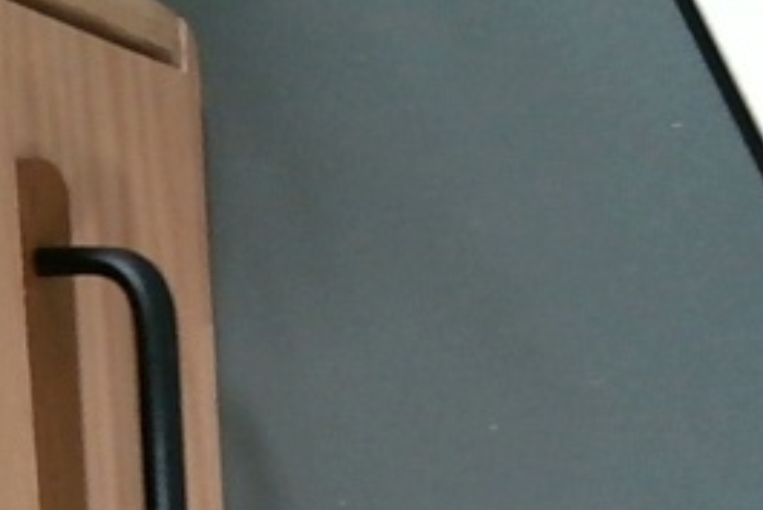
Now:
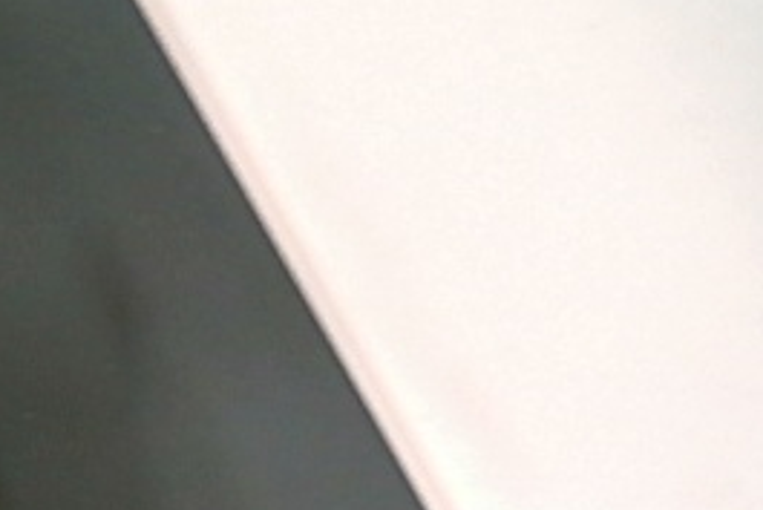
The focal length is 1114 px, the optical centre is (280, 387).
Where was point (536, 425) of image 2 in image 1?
out of view
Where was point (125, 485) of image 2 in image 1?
[601, 506]
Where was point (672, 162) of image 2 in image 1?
out of view
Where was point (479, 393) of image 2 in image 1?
out of view
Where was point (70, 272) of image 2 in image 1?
[562, 272]
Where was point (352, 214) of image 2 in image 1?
out of view
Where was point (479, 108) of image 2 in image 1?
out of view
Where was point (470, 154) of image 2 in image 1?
out of view
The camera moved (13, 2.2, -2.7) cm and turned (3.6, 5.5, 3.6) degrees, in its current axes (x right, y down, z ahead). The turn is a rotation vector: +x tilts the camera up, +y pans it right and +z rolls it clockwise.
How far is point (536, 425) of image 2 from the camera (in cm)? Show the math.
Match in image 1: out of view, so can't triangulate
Depth by eye: about 37.3 cm
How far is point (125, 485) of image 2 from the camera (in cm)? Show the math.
Match in image 1: (601, 506)
Lens distortion: small
Corrected for the turn = (601, 506) rotated by (-3.6, -5.5, -3.6) degrees = (499, 557)
Parallax in x = 499 - 125 = 374 px
Pixels from centre = 499 - 280 = 219 px
Depth = (focal length * move right - pixels from centre * move ahead) / parallax = (1114 * 13 - 219 * (-2.7)) / 374 = (14482 - (-591.3)) / 374 = 15073.3 / 374 = 40.3 cm
